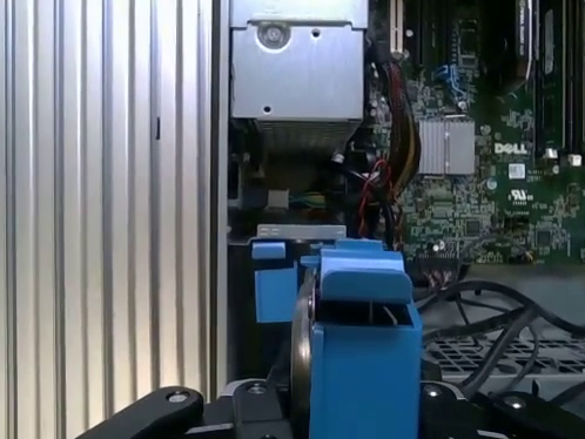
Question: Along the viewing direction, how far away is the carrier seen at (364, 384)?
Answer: The camera is separated from the carrier seen at (364, 384) by 10.2 cm.

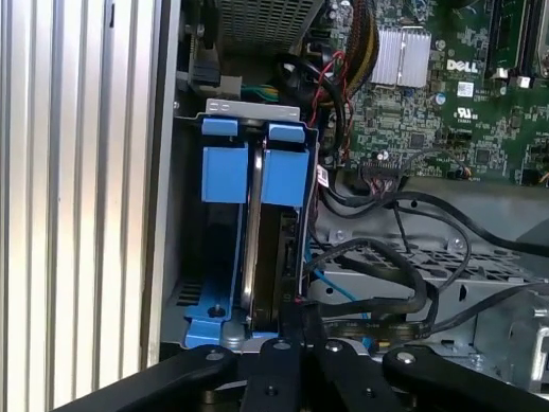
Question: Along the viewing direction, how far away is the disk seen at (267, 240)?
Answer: The camera is separated from the disk seen at (267, 240) by 20.8 cm.

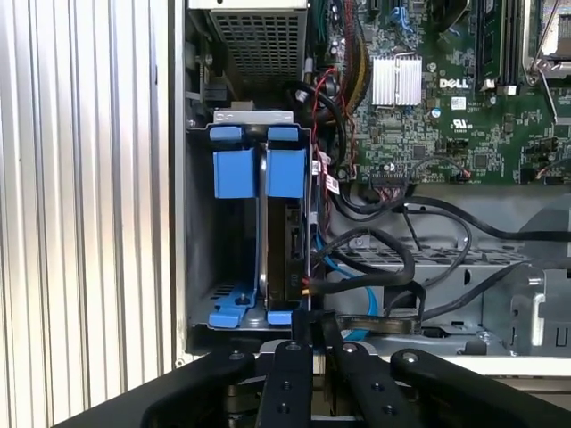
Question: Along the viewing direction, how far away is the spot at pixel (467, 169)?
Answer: The camera is separated from the spot at pixel (467, 169) by 32.8 cm.

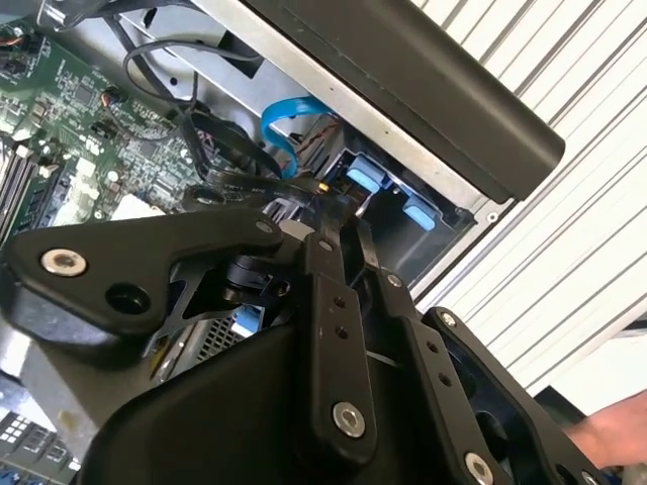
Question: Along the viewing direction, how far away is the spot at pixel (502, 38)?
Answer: The camera is separated from the spot at pixel (502, 38) by 28.7 cm.

